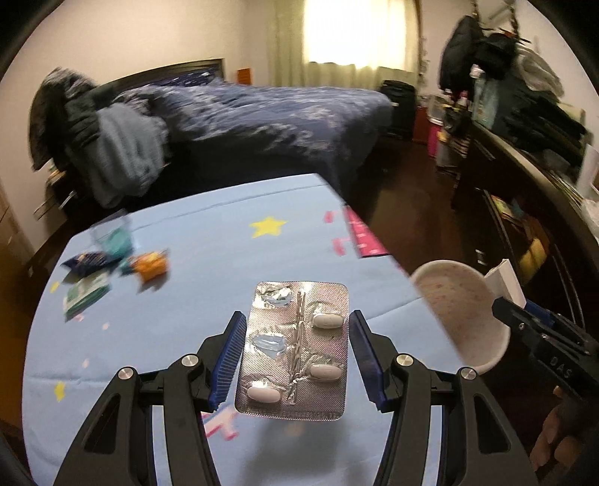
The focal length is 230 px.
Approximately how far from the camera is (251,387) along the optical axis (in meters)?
0.098

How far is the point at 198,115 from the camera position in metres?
0.673

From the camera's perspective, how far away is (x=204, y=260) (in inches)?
10.57

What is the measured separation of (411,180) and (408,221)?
0.596m

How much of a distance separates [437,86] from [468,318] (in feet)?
9.594

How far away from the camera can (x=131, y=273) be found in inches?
9.97

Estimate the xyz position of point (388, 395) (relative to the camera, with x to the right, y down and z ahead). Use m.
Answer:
(0.030, 0.045, 0.061)

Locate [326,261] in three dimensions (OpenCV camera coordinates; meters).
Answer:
(0.035, 0.006, 0.262)

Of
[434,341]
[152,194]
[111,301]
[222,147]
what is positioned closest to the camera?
[434,341]

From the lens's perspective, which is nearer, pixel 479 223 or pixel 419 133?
pixel 479 223

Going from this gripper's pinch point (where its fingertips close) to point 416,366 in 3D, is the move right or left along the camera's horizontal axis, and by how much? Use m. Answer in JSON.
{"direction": "right", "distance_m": 0.044}

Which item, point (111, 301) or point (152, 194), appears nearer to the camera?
point (111, 301)

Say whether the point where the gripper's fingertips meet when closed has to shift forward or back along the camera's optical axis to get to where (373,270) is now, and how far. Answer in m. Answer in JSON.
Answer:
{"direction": "forward", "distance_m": 0.119}

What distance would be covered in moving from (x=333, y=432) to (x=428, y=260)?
99.2 cm

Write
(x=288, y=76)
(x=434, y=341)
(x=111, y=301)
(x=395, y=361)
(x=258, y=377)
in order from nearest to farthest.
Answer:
(x=395, y=361) < (x=258, y=377) < (x=434, y=341) < (x=111, y=301) < (x=288, y=76)

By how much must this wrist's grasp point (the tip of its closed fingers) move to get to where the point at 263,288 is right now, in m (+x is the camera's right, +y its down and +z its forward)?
(-0.019, -0.016, 0.007)

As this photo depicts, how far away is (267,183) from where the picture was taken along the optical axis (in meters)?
0.408

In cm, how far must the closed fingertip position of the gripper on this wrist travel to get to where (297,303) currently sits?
0.8

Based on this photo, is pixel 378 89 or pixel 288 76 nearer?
pixel 378 89

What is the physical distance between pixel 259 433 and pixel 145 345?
141 millimetres

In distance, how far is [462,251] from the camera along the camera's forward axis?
94.0 centimetres

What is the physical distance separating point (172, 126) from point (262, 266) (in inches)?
30.52

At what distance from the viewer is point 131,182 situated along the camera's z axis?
54.9 cm

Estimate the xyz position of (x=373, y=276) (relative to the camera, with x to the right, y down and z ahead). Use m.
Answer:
(0.086, 0.021, 0.244)

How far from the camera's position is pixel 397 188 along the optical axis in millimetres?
1405

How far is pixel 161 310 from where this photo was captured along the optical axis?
0.215 metres

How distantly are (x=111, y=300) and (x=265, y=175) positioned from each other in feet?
1.824
